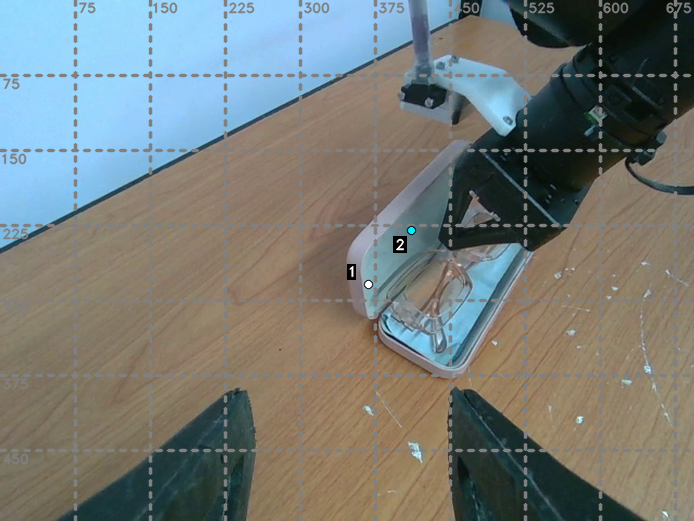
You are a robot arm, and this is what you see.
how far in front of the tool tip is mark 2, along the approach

~8.4 in.

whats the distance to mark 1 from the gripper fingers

~7.4 in.

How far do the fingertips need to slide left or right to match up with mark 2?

1.8 in right.

